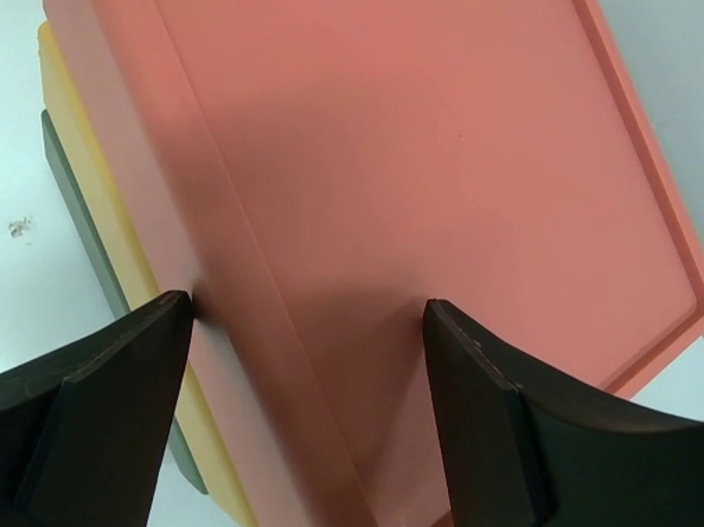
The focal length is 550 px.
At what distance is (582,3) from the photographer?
201 mm

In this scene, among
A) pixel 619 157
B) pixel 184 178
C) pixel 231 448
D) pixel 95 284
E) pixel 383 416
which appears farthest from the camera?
pixel 95 284

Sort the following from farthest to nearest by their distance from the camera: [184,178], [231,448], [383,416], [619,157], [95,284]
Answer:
1. [95,284]
2. [619,157]
3. [231,448]
4. [383,416]
5. [184,178]

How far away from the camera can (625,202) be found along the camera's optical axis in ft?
0.65

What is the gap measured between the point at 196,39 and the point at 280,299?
0.212 feet

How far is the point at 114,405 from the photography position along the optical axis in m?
0.10

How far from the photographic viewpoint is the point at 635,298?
0.629 ft

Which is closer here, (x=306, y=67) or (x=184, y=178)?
(x=184, y=178)

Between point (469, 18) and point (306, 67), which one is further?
point (469, 18)

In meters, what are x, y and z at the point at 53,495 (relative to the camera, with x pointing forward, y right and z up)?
(0.076, -0.042, -0.033)

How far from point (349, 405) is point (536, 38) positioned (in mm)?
139

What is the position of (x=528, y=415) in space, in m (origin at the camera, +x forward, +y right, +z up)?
(0.075, 0.024, -0.020)

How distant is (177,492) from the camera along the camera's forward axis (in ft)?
1.02

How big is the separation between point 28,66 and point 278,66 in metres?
0.25

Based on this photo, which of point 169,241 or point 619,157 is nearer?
point 169,241

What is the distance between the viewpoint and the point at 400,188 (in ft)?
0.49

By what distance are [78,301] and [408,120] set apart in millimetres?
234

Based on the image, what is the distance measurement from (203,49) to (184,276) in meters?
0.06

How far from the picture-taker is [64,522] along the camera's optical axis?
79 mm

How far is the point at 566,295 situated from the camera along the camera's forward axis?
17.5 centimetres

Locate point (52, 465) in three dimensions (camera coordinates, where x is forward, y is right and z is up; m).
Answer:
(0.075, -0.042, -0.029)

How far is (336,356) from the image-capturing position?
132 millimetres

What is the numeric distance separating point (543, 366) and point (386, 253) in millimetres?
56
